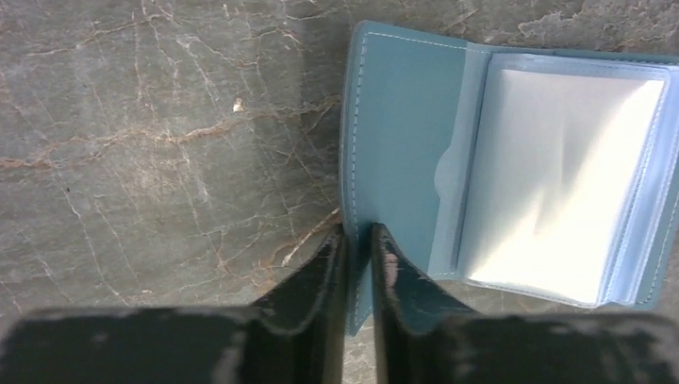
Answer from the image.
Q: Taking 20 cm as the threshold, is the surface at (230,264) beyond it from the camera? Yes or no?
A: no
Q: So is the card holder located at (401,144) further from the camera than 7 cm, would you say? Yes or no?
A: yes
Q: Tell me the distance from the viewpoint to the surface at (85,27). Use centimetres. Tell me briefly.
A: Depth: 13.7 cm.
